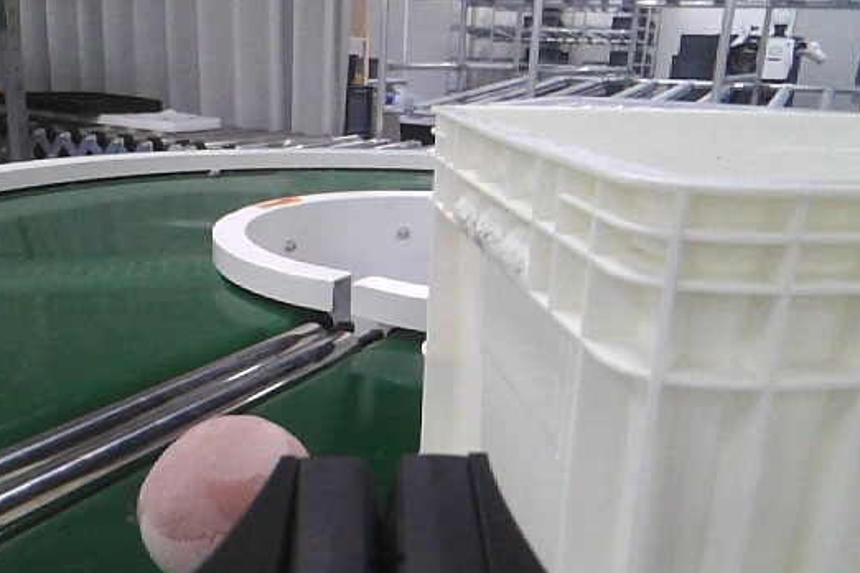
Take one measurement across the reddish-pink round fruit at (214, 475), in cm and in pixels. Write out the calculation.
Actual size ≈ 7.7 cm
Opposite edges: (145, 547), (268, 420)
Size in the image = √((268 − 145)² + (547 − 420)²) = 177 px
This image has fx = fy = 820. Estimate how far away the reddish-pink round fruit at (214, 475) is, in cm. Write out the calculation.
Distance from the camera = focal length × actual size ÷ size in the image = 820 × 7.7 ÷ 177 = 35.7 cm
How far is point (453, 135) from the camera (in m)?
0.397
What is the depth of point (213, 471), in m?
0.367
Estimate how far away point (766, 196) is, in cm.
19.0
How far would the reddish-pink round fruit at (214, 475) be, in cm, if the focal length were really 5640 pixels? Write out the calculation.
Distance from the camera = focal length × actual size ÷ size in the image = 5640 × 7.7 ÷ 177 = 245.4 cm
